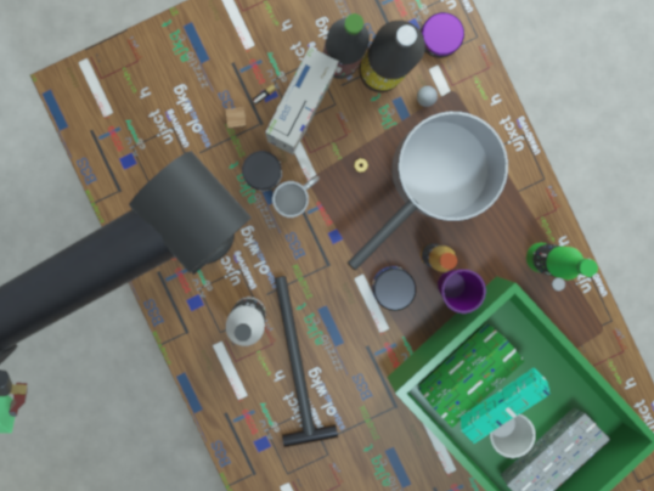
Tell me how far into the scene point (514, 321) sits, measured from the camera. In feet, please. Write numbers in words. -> five feet
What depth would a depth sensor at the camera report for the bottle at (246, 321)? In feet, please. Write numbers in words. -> four feet
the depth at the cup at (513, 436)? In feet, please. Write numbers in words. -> five feet
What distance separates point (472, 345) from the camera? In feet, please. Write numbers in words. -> five feet
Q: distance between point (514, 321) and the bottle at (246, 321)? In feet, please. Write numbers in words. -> two feet
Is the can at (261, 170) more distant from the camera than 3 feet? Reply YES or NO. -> YES
